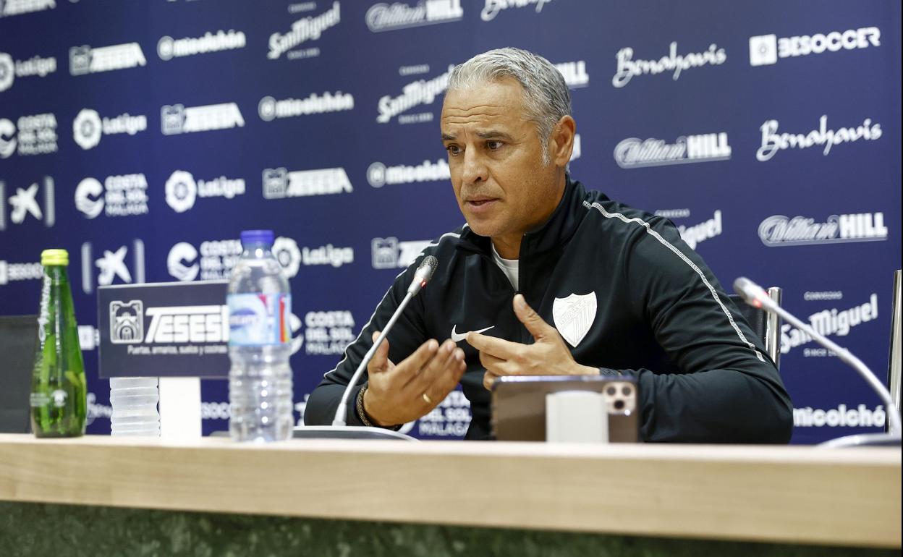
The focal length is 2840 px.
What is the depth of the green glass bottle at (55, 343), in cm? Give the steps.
Edge pixels: (58, 248), (57, 437)
Physical size: about 23.8 cm
Apparent size = sqrt((58 - 57)^2 + (437 - 248)^2) = 189 px
Distance from the camera = focal length * physical size / apparent size = 2840 * 23.8 / 189 = 357.6 cm
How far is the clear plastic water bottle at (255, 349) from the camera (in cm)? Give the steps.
Edge pixels: (257, 229), (261, 442)
Physical size: about 25.9 cm
Apparent size = sqrt((261 - 257)^2 + (442 - 229)^2) = 213 px
Distance from the camera = focal length * physical size / apparent size = 2840 * 25.9 / 213 = 345.3 cm
